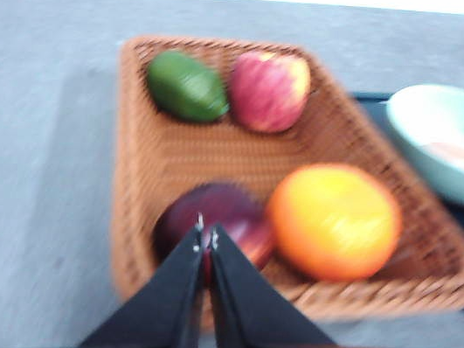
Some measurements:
Teleop here, how wide is the green fruit so I can set the jaws? (Unit: cm) Just the number. Answer: 5.5
Can you estimate how long the green fruit is? (Unit: cm) Just the number. Answer: 8.4
Which one is more distant from the lens: the basket or the red-yellow apple? Answer: red-yellow apple
